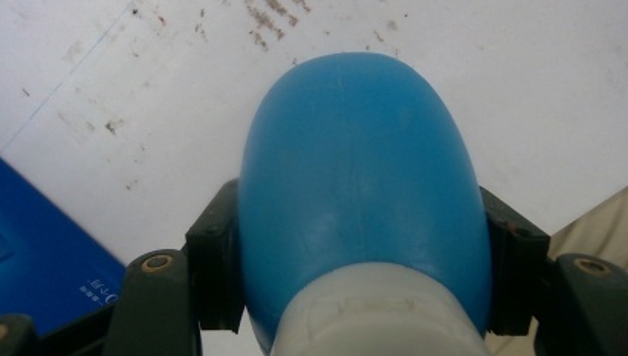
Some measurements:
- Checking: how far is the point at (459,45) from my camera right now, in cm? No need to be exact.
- ~21 centimeters
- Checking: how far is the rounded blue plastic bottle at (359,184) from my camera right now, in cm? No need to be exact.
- ~8 centimeters
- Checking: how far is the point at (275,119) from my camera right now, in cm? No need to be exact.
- ~9 centimeters
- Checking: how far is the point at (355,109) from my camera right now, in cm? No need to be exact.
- ~9 centimeters
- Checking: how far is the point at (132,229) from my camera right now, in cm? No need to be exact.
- ~25 centimeters
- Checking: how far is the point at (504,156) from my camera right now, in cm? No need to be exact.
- ~23 centimeters
